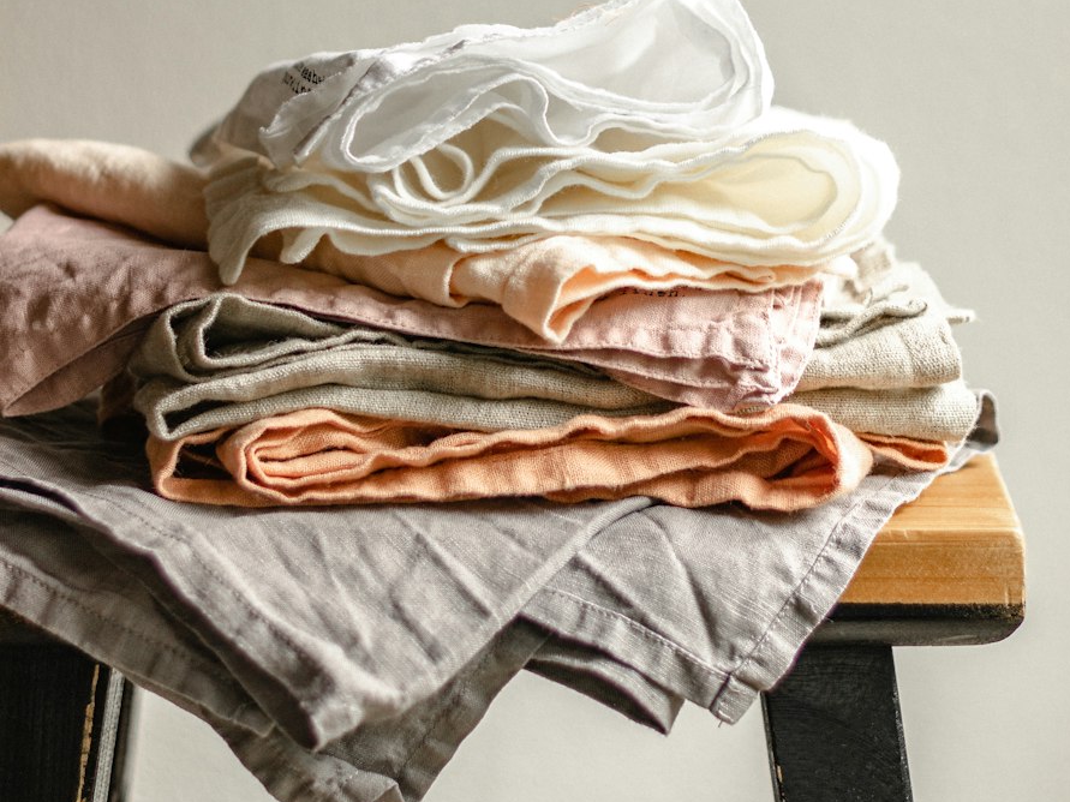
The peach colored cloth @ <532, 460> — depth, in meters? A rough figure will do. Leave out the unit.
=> 0.66
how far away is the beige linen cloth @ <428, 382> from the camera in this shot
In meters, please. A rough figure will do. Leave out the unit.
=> 0.67
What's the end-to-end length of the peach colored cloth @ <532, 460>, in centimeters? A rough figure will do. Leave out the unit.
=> 25
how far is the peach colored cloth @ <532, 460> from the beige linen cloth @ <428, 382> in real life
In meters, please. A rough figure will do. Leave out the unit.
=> 0.04
